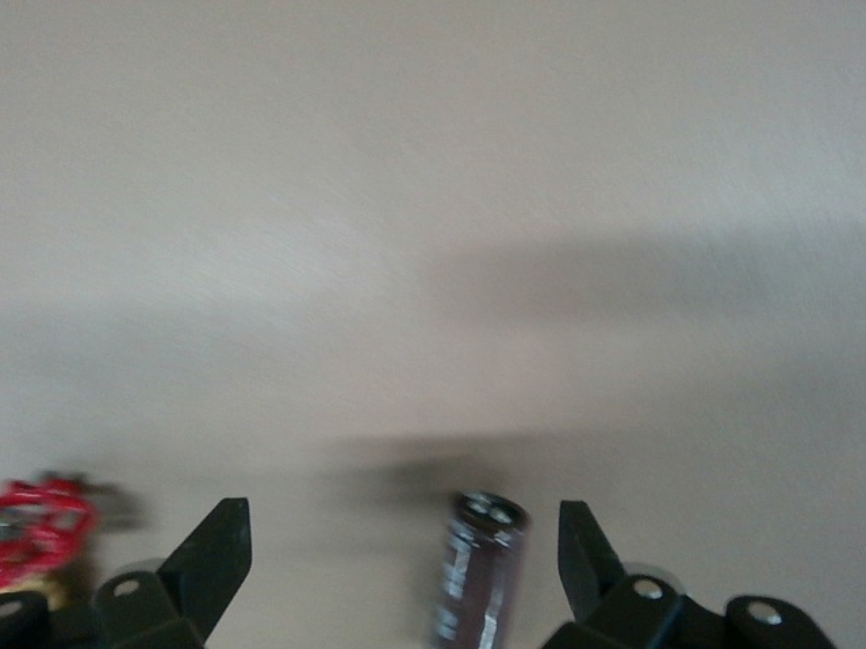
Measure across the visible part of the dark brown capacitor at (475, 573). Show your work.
True size ≈ 2.7 cm
Endpoints: (444, 567), (515, 581)
Size in pixels = √((515 − 444)² + (581 − 567)²) = 72 px
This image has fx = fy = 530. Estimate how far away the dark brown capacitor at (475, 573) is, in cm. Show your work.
Distance = focal length × true size / size in pixels = 530 × 2.7 / 72 = 19.9 cm
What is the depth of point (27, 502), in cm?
20.1
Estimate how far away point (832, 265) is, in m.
0.187
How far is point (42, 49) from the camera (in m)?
0.202
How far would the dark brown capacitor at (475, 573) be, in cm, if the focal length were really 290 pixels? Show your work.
Distance = focal length × true size / size in pixels = 290 × 2.7 / 72 = 10.9 cm
